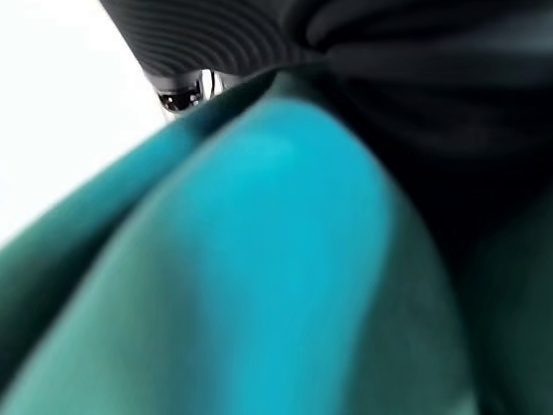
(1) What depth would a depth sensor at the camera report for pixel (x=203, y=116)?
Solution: The depth is 3.3 inches.
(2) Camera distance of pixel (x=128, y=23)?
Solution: Pixel (x=128, y=23) sits about 3.5 inches away.
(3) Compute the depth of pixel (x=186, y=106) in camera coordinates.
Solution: Roughly 5.7 inches.
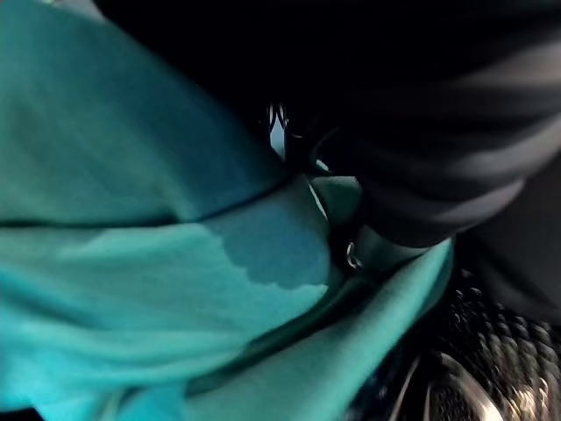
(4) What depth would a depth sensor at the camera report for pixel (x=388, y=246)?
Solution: The depth is 3.2 inches.
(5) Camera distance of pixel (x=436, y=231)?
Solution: Pixel (x=436, y=231) sits about 3.3 inches away.
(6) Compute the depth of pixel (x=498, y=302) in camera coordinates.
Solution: Roughly 4.5 inches.
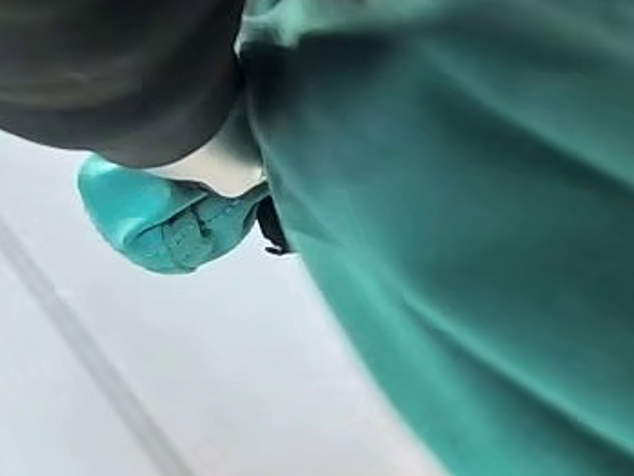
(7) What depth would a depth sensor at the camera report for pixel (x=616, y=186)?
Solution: The depth is 2.9 inches.
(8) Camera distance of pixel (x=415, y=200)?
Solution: Pixel (x=415, y=200) sits about 3.2 inches away.
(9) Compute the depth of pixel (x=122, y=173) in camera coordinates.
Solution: Roughly 3.9 inches.
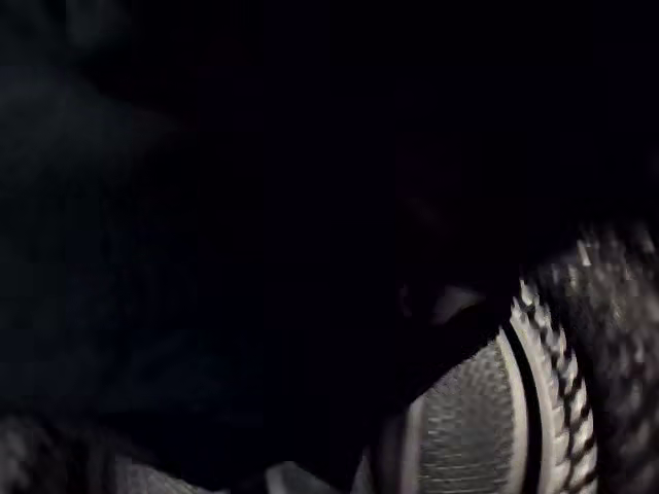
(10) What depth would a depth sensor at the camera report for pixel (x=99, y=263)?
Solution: The depth is 3.2 inches.
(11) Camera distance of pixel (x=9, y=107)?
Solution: Pixel (x=9, y=107) sits about 3.1 inches away.
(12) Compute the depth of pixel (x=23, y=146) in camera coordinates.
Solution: Roughly 3.1 inches.
